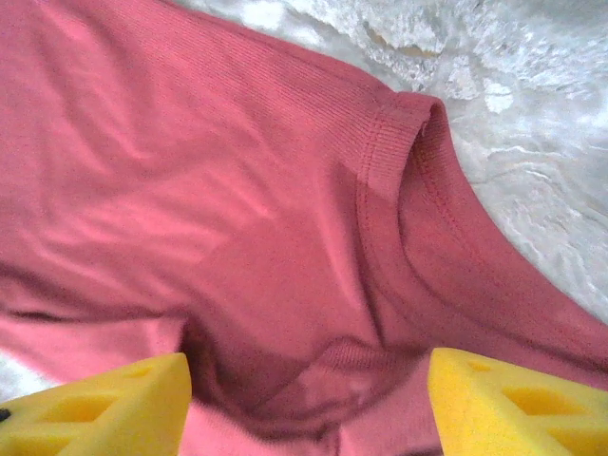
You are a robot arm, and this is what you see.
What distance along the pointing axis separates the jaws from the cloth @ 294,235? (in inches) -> I'd say 4.4 in.
